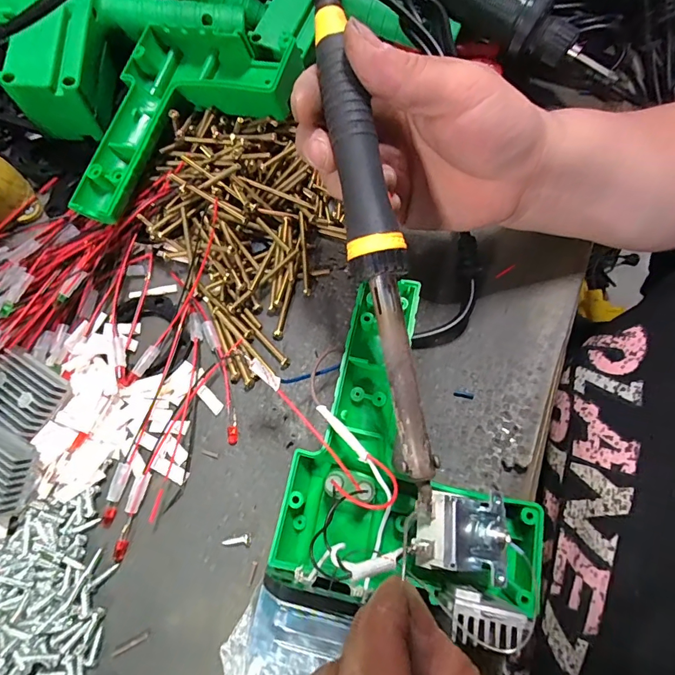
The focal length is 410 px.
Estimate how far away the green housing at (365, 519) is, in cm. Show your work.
Edges: (368, 285), (290, 603)
True size ≈ 16.0 cm
Size in the image = √((368 - 290)² + (603 - 285)²) = 327 px
Distance from the camera = focal length × true size / size in the image = 410 × 16.0 / 327 = 20.1 cm
